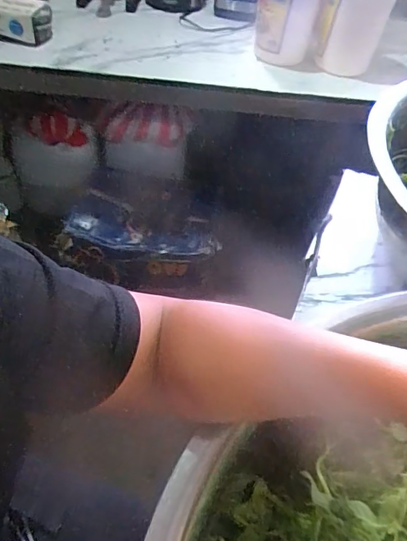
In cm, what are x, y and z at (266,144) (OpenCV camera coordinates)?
(19.4, -39.0, 139.0)

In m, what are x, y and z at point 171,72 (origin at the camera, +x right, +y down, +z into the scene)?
(-0.079, -0.484, 1.087)

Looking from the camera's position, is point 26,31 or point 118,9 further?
point 118,9

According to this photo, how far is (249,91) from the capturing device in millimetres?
1081

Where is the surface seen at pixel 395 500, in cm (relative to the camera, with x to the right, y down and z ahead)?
(14.7, 17.6, 35.1)

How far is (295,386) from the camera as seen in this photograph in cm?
29.4

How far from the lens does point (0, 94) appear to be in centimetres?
114.6

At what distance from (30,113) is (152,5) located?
0.59 m

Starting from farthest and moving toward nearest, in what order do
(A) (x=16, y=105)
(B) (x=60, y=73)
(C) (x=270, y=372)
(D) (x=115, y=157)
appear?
(D) (x=115, y=157), (A) (x=16, y=105), (B) (x=60, y=73), (C) (x=270, y=372)

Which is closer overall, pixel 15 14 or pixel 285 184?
pixel 15 14

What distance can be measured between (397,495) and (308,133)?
111.6 cm

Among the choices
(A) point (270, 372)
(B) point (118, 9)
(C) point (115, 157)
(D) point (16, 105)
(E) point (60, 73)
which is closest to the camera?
(A) point (270, 372)

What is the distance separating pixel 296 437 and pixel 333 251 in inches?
24.16

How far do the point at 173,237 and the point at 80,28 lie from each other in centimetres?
63.4

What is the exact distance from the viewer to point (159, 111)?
1383 mm

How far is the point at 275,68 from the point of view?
1.17 meters

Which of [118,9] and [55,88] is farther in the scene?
[118,9]

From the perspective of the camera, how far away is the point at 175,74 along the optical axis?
107.5cm

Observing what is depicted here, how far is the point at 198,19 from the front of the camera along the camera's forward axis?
4.813 ft

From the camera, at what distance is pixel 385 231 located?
0.70m

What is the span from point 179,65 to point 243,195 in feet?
1.64

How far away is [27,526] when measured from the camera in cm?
43.2

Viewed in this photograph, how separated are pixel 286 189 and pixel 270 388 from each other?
4.149 feet
